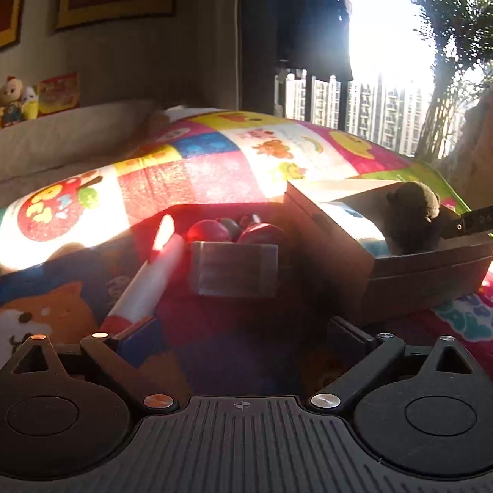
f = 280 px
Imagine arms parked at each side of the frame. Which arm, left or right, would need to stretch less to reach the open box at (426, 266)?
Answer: right
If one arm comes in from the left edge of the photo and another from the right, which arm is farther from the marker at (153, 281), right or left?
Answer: right
